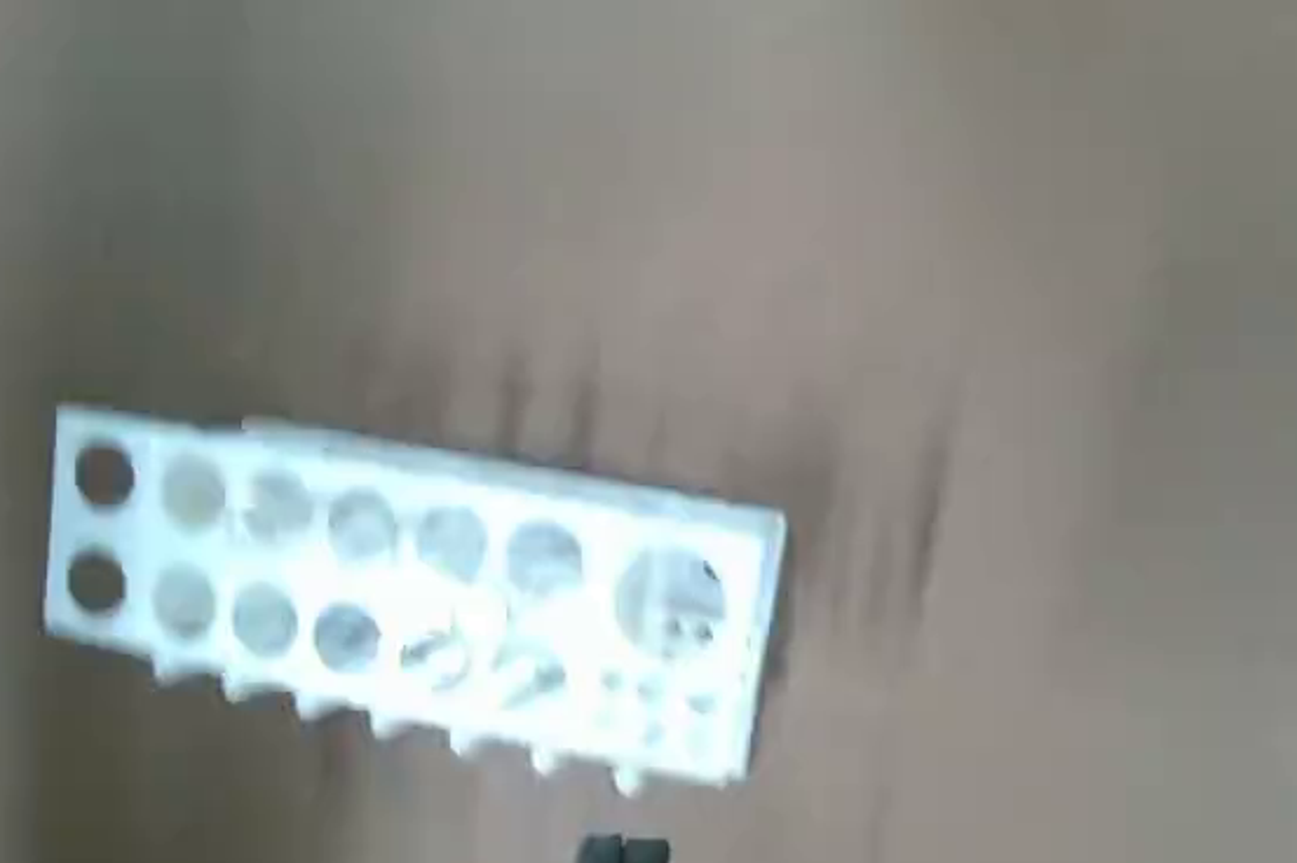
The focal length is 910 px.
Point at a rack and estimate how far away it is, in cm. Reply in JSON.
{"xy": [409, 587], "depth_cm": 25.8}
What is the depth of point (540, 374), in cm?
34.4
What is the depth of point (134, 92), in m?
0.365
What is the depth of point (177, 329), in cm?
37.2
